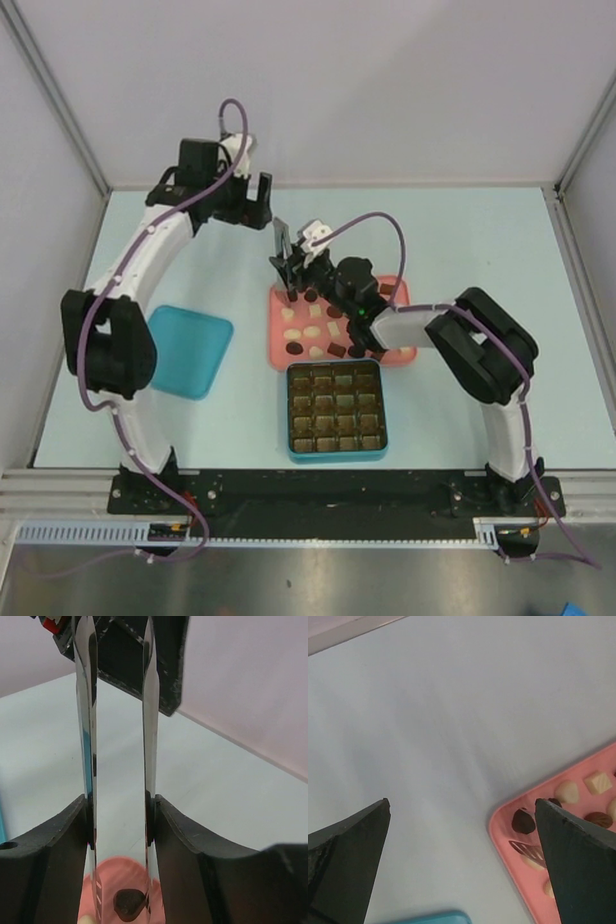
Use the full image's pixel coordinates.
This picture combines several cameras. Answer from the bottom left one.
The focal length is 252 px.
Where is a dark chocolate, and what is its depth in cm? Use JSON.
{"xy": [129, 902], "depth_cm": 24.6}
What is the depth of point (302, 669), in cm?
35.6
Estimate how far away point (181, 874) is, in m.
0.077
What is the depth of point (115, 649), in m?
0.117
